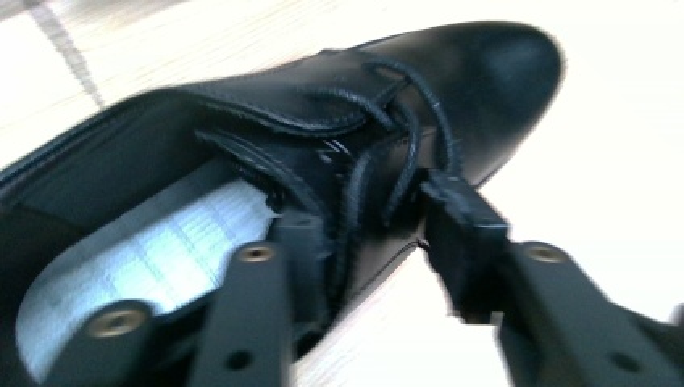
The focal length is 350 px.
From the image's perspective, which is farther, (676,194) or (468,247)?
(676,194)

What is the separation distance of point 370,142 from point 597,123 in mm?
212

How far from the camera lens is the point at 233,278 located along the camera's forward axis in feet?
0.21

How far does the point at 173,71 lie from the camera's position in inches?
7.29

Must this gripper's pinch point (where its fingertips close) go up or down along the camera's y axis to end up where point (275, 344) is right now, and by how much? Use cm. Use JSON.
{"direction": "down", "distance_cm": 2.0}

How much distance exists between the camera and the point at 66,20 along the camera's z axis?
0.18 metres

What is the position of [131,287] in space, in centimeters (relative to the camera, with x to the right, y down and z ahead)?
(-9.6, 4.3, 15.9)

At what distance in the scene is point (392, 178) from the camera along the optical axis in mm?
99

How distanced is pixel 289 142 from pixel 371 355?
0.428 ft

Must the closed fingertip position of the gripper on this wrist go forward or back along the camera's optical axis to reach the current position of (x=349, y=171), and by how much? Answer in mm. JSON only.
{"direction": "back", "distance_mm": 18}

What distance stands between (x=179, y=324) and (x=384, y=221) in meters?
0.06

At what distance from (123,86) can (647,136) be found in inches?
12.83

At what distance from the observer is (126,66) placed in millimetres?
181

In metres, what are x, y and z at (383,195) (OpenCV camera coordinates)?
(0.011, 0.001, 0.098)

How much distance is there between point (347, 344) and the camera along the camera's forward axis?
17.5cm

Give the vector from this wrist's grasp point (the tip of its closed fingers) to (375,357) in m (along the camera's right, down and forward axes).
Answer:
(0.007, 0.080, 0.064)

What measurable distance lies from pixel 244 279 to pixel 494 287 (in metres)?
0.05

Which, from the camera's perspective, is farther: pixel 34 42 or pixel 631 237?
pixel 631 237

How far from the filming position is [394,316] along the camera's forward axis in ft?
0.60

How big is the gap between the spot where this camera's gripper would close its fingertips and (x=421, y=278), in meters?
0.09

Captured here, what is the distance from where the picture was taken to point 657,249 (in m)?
0.22

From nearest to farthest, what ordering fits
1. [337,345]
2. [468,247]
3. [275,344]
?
[275,344] → [468,247] → [337,345]

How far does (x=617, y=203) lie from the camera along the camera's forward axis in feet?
0.72

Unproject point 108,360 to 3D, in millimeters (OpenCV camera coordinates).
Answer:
(-34, 24, 51)

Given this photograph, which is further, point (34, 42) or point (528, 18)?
point (528, 18)

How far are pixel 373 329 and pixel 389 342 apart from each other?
0.01 m

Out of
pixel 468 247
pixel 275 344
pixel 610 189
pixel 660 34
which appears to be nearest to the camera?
pixel 275 344
